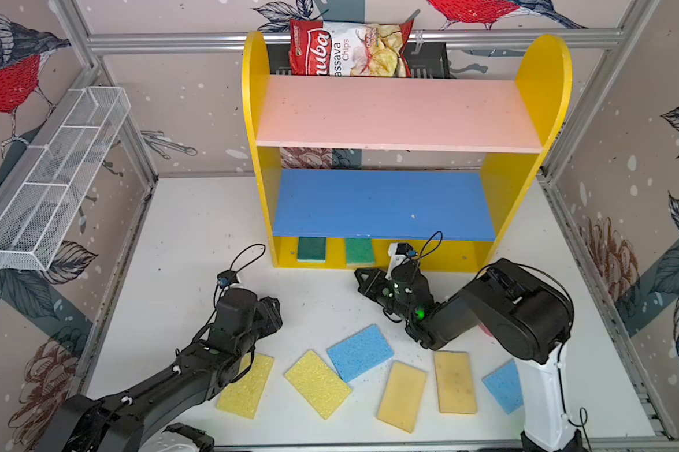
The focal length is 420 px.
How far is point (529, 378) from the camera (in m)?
0.594
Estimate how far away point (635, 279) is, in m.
0.937
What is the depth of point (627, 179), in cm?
94.4
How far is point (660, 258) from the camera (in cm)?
86.4
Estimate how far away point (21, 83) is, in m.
0.783
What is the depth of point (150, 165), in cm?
123.6
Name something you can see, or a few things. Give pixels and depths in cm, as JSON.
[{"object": "tan sponge upright", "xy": [454, 387], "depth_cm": 83.7}, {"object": "black wire basket", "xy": [423, 59], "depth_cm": 92.8}, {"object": "red cassava chips bag", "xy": [319, 48], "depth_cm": 87.6}, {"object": "orange yellow sponge tilted", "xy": [400, 406], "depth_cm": 81.6}]
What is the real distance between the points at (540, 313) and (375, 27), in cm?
62.4
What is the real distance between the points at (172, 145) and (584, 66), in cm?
109.4
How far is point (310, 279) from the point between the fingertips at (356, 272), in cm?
11.4
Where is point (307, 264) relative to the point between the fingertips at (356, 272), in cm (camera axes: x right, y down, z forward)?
-12.0, -1.6, 2.5
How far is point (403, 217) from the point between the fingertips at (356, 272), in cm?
17.3
